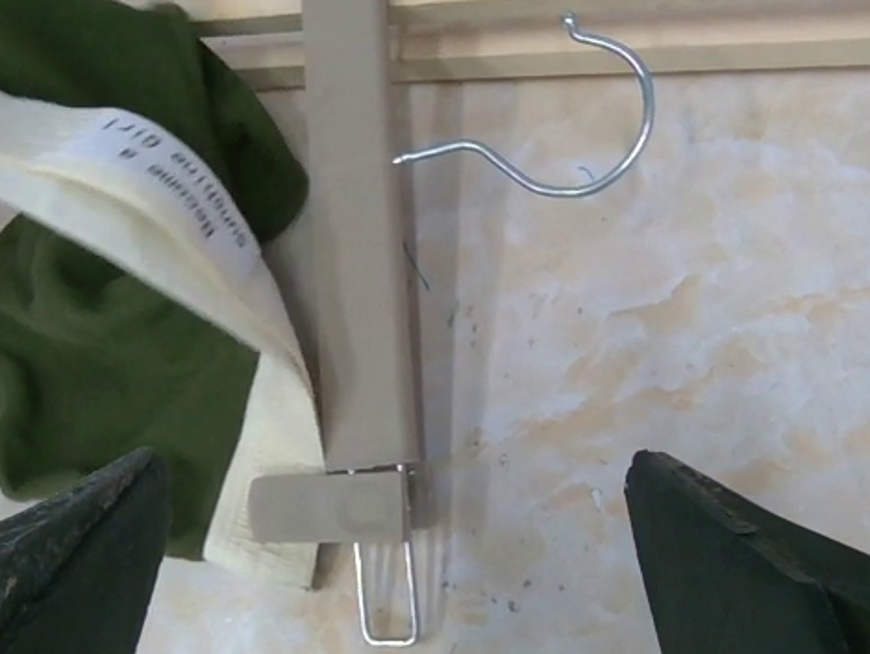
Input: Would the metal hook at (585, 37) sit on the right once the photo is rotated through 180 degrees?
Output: no
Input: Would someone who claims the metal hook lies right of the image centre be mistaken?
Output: no
